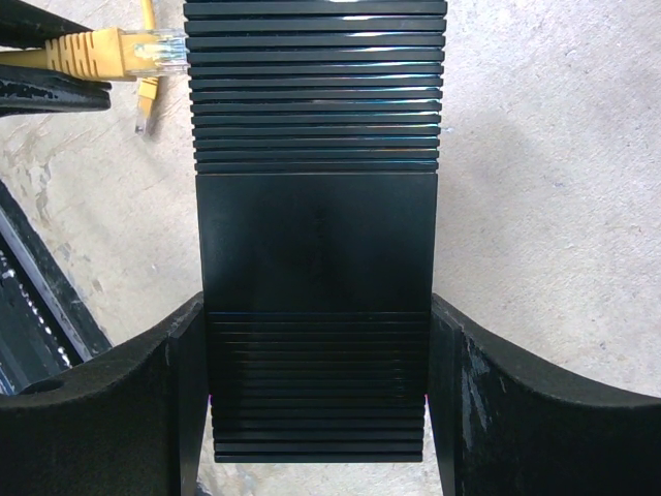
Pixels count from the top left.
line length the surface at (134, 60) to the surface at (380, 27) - 6.9 centimetres
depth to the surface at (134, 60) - 12.5 centimetres
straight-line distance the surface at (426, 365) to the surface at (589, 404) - 6.5 centimetres
